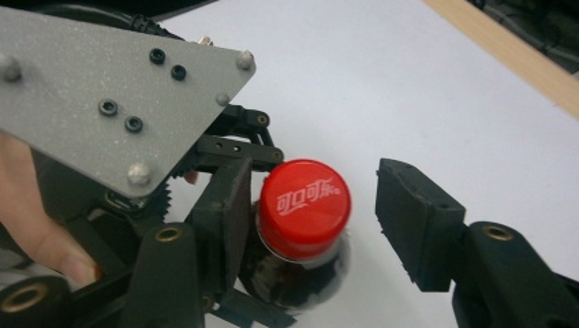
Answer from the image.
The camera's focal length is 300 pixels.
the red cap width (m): 0.027
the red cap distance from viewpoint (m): 0.086
